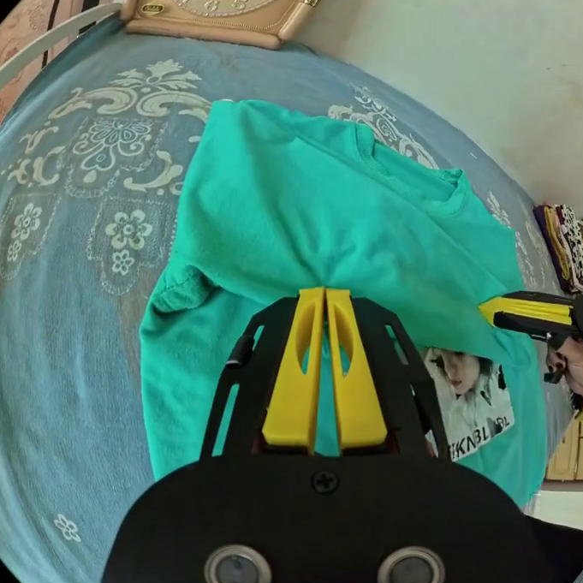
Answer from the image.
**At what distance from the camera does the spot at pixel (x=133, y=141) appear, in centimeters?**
19.5 cm

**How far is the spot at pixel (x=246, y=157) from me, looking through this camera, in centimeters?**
20.2 cm

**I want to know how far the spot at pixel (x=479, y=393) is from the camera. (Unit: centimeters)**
22.7 cm

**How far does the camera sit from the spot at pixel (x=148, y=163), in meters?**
0.193 m

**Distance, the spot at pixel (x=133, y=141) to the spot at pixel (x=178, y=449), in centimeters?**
27.9 cm

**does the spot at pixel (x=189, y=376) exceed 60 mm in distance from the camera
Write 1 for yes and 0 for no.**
1

